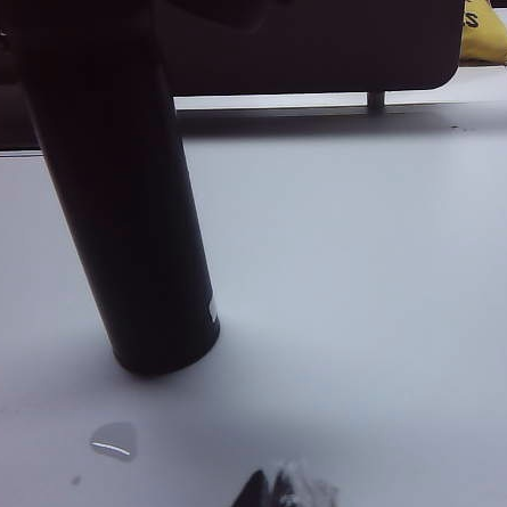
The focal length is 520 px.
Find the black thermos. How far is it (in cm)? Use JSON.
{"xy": [125, 205], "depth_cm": 24.5}
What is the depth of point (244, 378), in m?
0.30
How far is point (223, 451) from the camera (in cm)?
25.9
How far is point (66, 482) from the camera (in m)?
0.25
